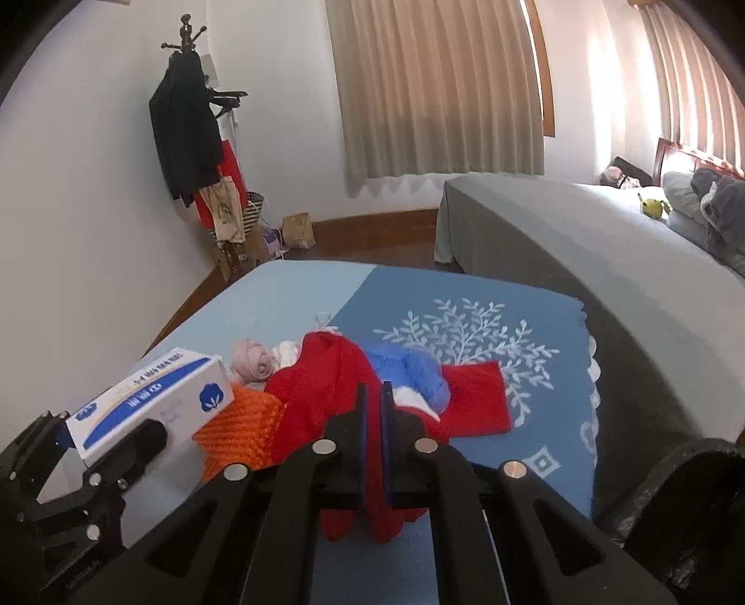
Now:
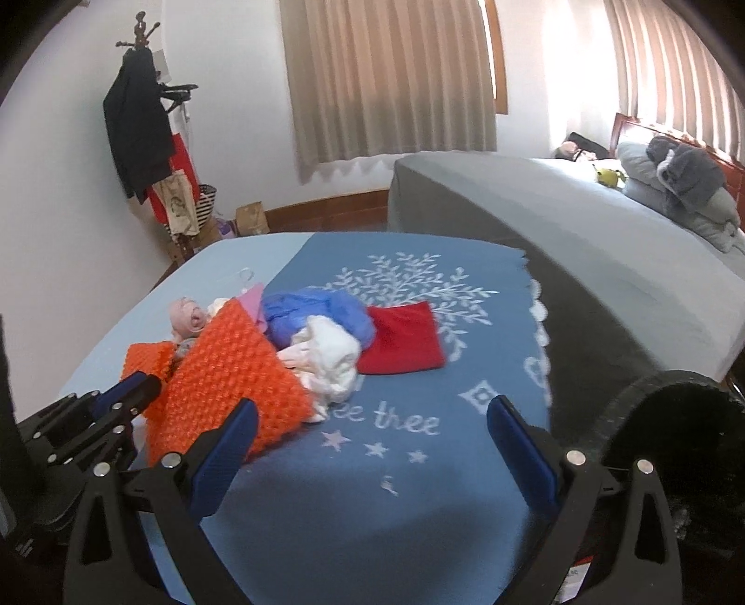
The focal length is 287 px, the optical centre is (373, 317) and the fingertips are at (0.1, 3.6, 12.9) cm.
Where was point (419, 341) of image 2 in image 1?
[489, 404]
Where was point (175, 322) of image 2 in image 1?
[239, 365]
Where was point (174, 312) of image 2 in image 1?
[239, 355]
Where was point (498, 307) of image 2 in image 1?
[560, 369]
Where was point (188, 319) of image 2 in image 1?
[254, 366]
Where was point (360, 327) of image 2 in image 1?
[438, 392]
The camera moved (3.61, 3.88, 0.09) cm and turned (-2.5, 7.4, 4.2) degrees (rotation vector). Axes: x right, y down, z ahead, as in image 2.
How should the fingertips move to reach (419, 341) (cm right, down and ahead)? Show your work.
Match in image 1: (489, 404)
Lens distortion: too large to triangulate
Depth ≈ 23.8 cm
Right of the camera = (x - centre x) * depth / focal length = (419 - 373) * 23.8 / 287 = 3.8 cm
Down from the camera = (y - centre y) * depth / focal length = (341 - 317) * 23.8 / 287 = 2.0 cm
Offset = (right, down, depth) - fingertips = (3.8, 2.0, 23.8) - (0.1, 3.6, 12.9) = (3.7, -1.6, 10.9) cm
Between the fingers? no
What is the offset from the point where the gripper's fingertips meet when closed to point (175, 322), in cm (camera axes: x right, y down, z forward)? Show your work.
Match in image 1: (239, 365)
Lens distortion: too large to triangulate
Depth ≈ 21.1 cm
Right of the camera ≈ -17.7 cm
Down from the camera ≈ 0.5 cm
Offset = (right, down, depth) - fingertips = (-17.7, 0.5, 21.1) - (0.1, 3.6, 12.9) = (-17.8, -3.1, 8.2) cm
Between the fingers? no
